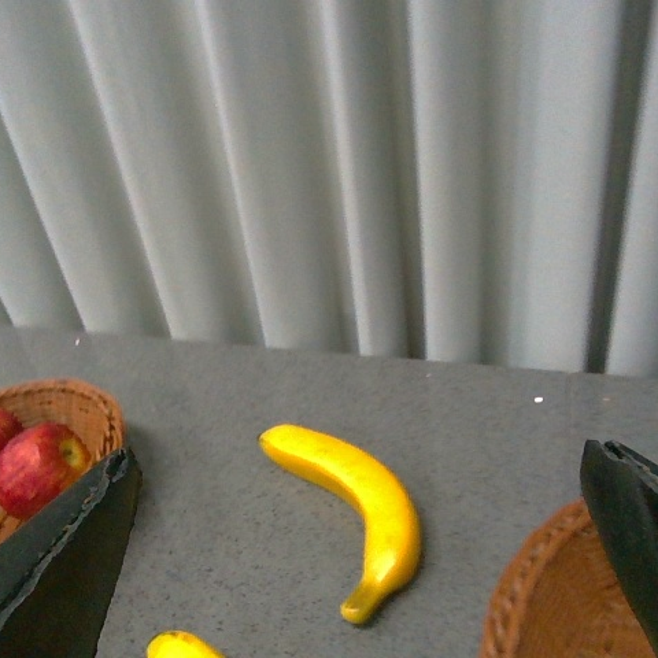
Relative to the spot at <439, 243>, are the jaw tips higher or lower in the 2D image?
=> Lower.
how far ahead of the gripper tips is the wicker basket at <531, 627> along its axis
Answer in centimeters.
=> ~8 centimeters.
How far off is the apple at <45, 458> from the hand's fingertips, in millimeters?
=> ~380 millimeters.
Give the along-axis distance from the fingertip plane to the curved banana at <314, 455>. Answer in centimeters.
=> ~26 centimeters.
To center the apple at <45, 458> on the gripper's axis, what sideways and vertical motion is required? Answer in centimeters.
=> Left 20 centimeters, down 22 centimeters.
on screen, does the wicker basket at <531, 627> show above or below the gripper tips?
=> Below.
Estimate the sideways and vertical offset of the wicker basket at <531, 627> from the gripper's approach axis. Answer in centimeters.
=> Right 11 centimeters, down 19 centimeters.
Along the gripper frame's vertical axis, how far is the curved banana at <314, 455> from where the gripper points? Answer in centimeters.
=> Down 23 centimeters.
